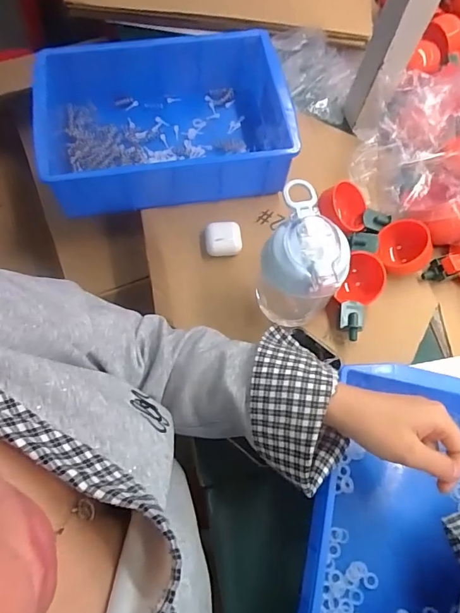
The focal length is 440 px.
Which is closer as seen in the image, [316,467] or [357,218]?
[316,467]

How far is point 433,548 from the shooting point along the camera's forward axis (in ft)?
1.42

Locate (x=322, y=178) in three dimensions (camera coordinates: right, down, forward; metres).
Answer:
(0.138, -0.190, 0.651)

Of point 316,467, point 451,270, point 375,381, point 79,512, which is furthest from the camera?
point 451,270

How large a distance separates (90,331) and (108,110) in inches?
15.82

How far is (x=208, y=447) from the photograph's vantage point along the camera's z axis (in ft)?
1.49

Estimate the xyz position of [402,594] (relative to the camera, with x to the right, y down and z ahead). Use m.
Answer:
(0.164, 0.274, 0.417)

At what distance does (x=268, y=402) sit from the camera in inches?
14.65

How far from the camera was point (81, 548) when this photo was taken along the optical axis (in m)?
0.26

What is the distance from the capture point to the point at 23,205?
2.877ft

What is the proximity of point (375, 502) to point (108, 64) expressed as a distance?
2.038 feet

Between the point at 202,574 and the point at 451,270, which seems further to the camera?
the point at 451,270

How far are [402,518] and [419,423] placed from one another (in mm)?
163

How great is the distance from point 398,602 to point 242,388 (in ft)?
0.84

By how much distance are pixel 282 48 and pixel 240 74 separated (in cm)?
10.1

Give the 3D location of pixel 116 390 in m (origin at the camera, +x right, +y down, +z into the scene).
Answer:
(-0.089, 0.066, 0.344)

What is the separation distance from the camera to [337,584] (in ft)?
1.35

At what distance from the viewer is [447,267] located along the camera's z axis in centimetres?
51.8

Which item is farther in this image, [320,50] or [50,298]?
[320,50]

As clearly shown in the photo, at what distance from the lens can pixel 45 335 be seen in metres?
0.32

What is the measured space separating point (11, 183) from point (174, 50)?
0.46m

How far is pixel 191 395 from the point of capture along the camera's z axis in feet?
1.35

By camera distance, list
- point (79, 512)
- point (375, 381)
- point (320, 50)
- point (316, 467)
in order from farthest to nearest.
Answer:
point (320, 50)
point (375, 381)
point (316, 467)
point (79, 512)
